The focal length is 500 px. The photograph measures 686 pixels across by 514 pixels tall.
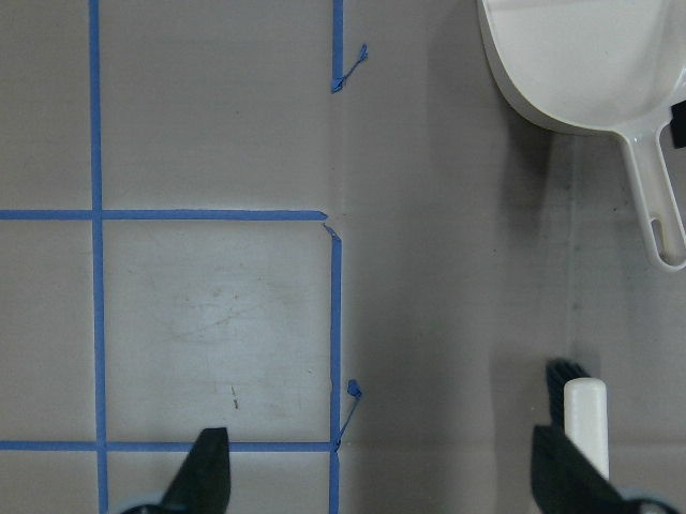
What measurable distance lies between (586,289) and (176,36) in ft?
1.60

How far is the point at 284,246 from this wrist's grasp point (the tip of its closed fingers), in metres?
0.36

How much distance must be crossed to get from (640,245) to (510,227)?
0.14 metres

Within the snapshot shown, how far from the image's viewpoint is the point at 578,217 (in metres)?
0.51

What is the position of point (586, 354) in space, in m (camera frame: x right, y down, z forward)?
(0.250, 0.099, 0.515)

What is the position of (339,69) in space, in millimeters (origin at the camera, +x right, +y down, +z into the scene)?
(-7, -190, 496)

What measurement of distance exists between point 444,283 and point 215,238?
237mm

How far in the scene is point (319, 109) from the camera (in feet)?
1.64

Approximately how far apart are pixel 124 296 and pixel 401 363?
0.29 m

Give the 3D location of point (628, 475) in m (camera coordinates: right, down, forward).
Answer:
(0.298, 0.229, 0.522)

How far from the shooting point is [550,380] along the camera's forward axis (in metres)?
0.51

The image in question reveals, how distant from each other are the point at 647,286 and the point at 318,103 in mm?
385

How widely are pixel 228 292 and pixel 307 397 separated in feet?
0.44

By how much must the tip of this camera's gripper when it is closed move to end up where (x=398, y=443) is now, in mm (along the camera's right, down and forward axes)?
(42, 135, 358)

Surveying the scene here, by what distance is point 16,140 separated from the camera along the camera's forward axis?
49.8cm

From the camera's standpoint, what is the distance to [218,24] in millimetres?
493

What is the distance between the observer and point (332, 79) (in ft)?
1.63

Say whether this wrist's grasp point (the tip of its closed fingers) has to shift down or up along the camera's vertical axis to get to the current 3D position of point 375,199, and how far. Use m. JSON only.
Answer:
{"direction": "up", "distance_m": 0.118}

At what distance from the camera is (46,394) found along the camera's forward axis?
1.682 ft

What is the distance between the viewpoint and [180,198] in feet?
1.65

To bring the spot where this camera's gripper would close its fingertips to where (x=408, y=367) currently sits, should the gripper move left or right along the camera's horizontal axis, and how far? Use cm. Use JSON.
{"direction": "right", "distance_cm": 5.3}

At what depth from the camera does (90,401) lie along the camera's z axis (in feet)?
1.68
